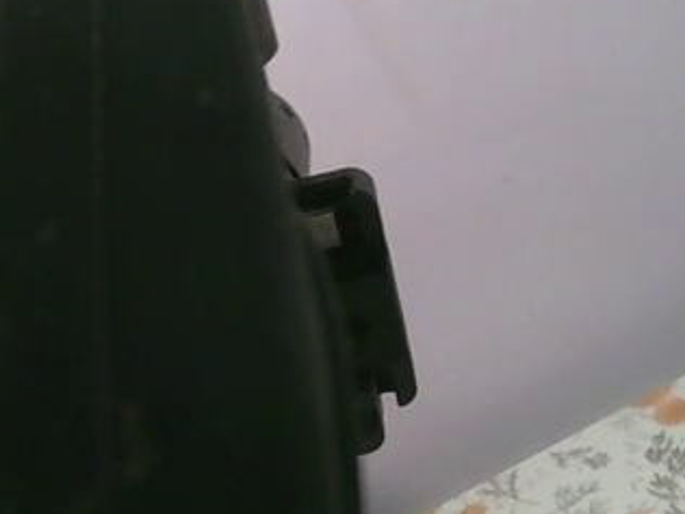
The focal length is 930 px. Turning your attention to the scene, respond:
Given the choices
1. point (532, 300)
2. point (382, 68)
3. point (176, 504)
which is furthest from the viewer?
point (532, 300)

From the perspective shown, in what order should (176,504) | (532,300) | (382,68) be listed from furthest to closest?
(532,300), (382,68), (176,504)

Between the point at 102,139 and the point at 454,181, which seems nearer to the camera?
the point at 102,139

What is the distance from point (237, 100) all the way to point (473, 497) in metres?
0.757

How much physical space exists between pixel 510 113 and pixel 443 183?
70mm

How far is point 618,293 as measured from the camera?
2.667 ft

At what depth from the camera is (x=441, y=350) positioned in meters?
0.819

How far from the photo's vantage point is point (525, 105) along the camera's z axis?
75.2 cm

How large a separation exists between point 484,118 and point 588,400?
0.259m

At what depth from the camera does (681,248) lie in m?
0.806

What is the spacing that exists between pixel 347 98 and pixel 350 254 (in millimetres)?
520

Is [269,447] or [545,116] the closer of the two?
[269,447]

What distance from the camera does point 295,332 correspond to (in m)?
0.062

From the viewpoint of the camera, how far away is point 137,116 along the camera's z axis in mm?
62

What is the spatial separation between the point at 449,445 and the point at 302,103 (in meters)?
0.331

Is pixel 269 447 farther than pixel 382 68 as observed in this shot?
No

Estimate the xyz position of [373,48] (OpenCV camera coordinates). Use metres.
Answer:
(0.019, -0.155, 0.725)

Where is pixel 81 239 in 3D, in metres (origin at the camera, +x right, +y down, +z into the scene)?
(-0.017, -0.001, 0.059)

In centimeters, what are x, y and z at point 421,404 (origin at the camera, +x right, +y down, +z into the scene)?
(6.4, 12.8, 83.4)

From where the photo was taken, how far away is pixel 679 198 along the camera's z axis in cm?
79.0

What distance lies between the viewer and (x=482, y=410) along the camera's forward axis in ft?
2.753

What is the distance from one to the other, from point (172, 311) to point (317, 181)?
166 mm

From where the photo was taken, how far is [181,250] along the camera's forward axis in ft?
0.199
